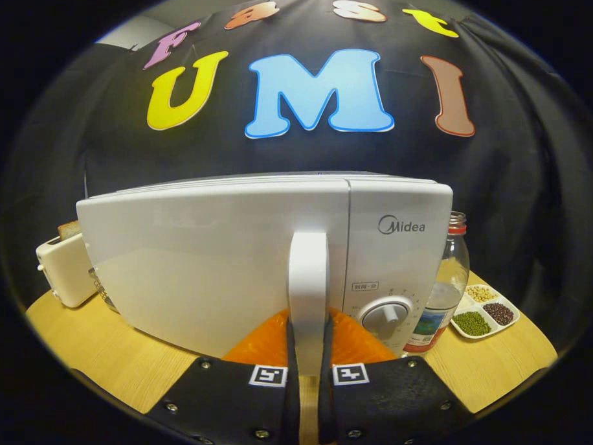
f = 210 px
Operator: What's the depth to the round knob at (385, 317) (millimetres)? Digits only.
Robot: 125
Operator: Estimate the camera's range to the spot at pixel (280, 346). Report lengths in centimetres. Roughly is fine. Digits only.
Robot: 9
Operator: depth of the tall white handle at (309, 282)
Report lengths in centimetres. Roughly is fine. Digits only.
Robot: 10
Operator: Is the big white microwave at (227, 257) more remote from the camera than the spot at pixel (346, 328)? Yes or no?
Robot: yes
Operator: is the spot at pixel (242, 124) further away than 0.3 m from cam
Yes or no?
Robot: yes
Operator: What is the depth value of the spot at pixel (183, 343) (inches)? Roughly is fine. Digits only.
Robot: 7
